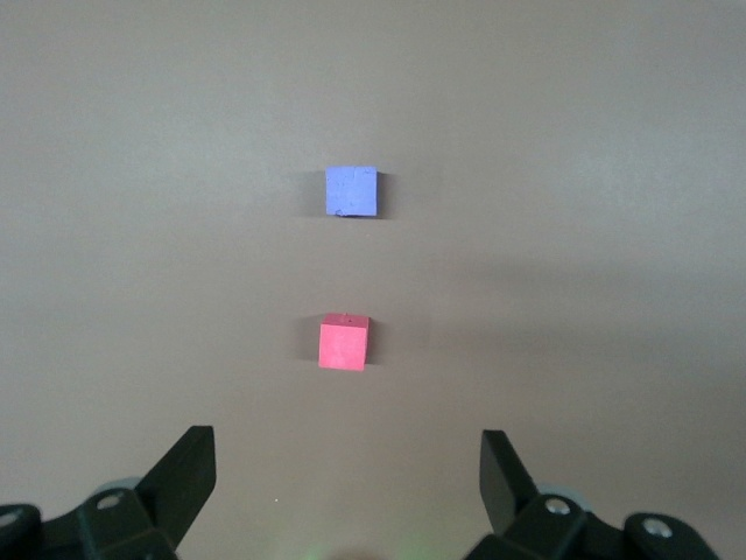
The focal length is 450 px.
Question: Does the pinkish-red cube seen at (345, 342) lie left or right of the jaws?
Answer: left

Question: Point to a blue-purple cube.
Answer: (352, 191)

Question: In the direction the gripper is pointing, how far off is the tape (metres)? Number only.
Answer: not in the image

